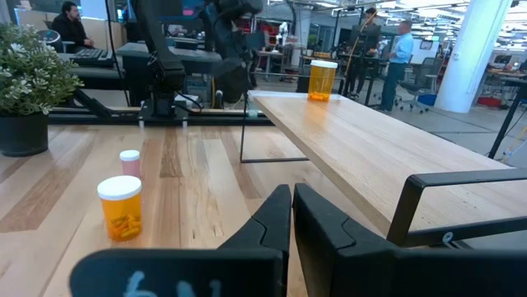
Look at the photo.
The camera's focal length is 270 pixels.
How far to the side of the end effector does the pink bottle lie? -> Left: 212 mm.
Fingertips: closer than 530 mm to the white cap at (119, 188)? Yes or no? -> Yes.
What is the forward (approach-axis) distance from the jaw tips to the pink bottle? -> 267 mm.
